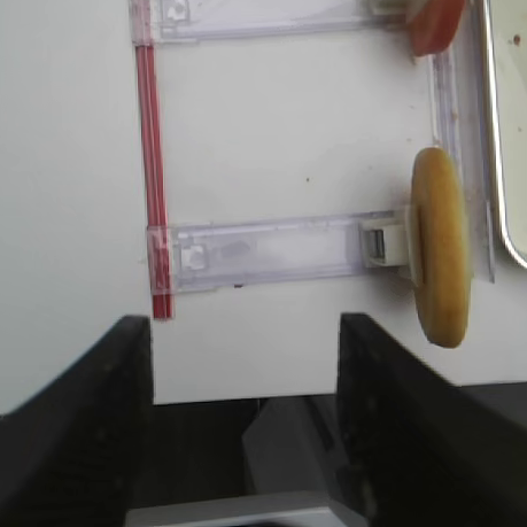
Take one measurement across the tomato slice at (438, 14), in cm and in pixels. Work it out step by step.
Actual span ~ 1.9 cm
Edges: (423, 6), (457, 25)
Apparent span = sqrt((457 - 423)**2 + (25 - 6)**2) = 39 px
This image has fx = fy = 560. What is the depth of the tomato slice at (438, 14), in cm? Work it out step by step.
Depth = focal length * actual span / apparent span = 560 * 1.9 / 39 = 27.3 cm
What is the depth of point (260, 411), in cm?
32.8
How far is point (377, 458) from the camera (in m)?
0.10
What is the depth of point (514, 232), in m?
0.32
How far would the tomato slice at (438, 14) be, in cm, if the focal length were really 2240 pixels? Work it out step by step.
Depth = focal length * actual span / apparent span = 2240 * 1.9 / 39 = 109.1 cm
